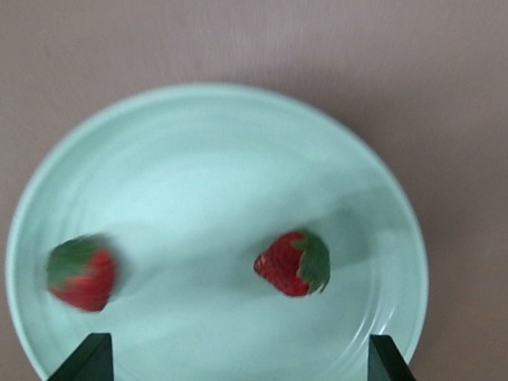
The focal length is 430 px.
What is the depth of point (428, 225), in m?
0.221
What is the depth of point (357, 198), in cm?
20.5
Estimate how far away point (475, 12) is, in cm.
19.9
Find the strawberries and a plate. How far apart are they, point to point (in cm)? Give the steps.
Strawberries: at (294, 262), depth ≈ 19.7 cm
Plate: at (209, 131), depth ≈ 20.3 cm
Difference across the image ≈ 7.2 cm
Depth difference = 20.3 − 19.7 = 0.6 cm
Total distance = √(difference across the image² + depth difference²) = √(7.2² + 0.6²) = 7.2 cm
